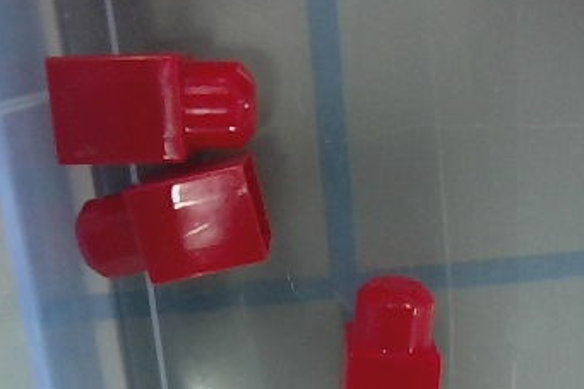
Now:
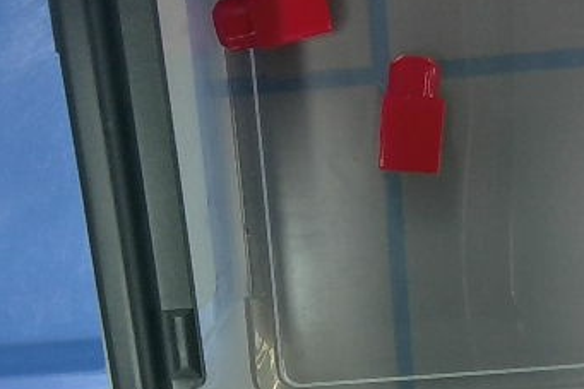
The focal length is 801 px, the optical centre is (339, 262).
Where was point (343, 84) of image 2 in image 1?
[286, 304]
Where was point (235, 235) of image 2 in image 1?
out of view
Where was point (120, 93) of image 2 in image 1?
out of view
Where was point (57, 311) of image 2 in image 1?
out of view
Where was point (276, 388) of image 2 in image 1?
out of view
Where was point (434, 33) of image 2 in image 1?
[423, 231]
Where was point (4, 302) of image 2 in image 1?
out of view
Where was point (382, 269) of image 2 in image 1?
out of view
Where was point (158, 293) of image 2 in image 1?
out of view
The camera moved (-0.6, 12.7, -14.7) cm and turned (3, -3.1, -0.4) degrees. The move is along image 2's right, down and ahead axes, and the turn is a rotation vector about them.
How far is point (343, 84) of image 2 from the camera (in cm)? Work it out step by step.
In image 1: (286, 304)
Lens distortion: small
Without the rotation = (286, 304) rotated by (-3, 3.1, 0.4) degrees = (329, 346)
Disparity in y = 346 - 84 = 262 px
Pixels from centre = 346 - 262 = 84 px
Depth = (focal length × move down - pixels from centre × move ahead) / disparity = (801 × 12.7 - 84 × (-14.7)) / 262 = (10172.7 - (-1234.8)) / 262 = 11407.5 / 262 = 43.5 cm
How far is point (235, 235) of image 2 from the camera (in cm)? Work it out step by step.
In image 1: out of view, so can't triangulate
Depth ≈ 45.0 cm
